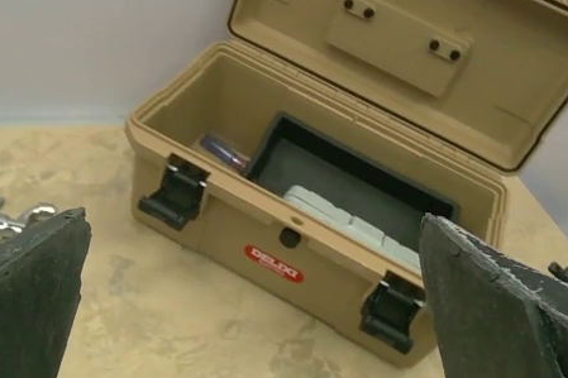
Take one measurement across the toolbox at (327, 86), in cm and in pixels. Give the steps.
Physical span: about 43.1 cm
Edges: (230, 29), (506, 191)
Span in the image = sqrt((506 - 230)^2 + (191 - 29)^2) = 320 px
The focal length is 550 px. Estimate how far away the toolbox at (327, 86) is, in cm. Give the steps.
Depth = focal length * physical span / span in the image = 550 * 43.1 / 320 = 74.1 cm
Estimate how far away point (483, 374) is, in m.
0.101
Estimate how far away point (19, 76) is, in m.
0.753
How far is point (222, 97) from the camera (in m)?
0.797
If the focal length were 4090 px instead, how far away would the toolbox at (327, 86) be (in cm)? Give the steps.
Depth = focal length * physical span / span in the image = 4090 * 43.1 / 320 = 550.9 cm
